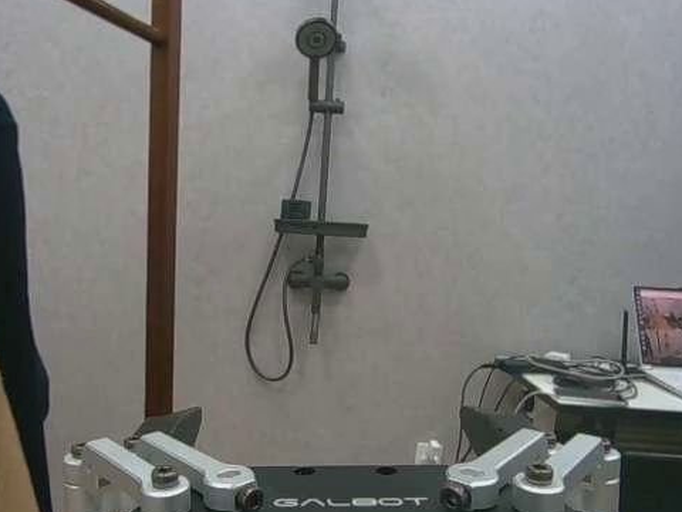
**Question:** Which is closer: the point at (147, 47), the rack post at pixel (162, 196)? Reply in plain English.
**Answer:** It's the rack post at pixel (162, 196).

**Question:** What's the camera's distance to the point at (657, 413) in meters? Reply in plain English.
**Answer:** That's 1.26 meters.

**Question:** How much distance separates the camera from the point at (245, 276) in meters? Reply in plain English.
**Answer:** Roughly 1.75 meters from the viewpoint.

